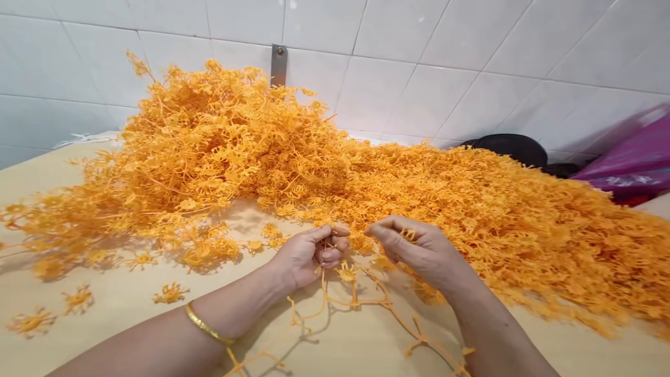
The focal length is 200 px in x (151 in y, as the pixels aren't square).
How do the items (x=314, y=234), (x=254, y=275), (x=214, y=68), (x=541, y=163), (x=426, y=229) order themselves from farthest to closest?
(x=541, y=163), (x=214, y=68), (x=314, y=234), (x=426, y=229), (x=254, y=275)

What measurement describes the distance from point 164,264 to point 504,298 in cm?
45.2

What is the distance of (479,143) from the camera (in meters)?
0.615

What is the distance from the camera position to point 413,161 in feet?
1.659

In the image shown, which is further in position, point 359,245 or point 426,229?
point 359,245

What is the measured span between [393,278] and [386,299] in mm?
41

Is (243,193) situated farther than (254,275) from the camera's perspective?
Yes

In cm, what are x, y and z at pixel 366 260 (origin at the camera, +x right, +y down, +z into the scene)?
(4.4, 14.0, 31.1)

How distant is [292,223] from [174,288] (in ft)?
0.615

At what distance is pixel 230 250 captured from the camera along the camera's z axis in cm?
23.8

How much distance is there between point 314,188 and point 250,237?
0.164 metres

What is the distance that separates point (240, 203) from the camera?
1.127 feet

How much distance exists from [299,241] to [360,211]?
14.3cm

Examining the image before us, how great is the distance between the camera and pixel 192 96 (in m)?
0.301

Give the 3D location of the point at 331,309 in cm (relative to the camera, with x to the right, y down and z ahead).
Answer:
(-0.4, 18.4, 23.3)

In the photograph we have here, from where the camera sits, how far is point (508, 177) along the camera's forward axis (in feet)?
1.364

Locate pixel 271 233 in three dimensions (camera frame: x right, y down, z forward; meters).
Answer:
(-0.096, 0.090, 0.294)

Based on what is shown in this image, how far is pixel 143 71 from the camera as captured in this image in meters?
0.313

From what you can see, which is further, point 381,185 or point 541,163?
point 541,163

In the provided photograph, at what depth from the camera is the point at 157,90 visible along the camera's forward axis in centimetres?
28.0

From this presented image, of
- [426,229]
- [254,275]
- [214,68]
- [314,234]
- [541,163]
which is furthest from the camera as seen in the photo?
[541,163]

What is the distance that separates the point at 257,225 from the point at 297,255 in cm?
12.0

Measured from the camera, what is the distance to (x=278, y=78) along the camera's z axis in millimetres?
461
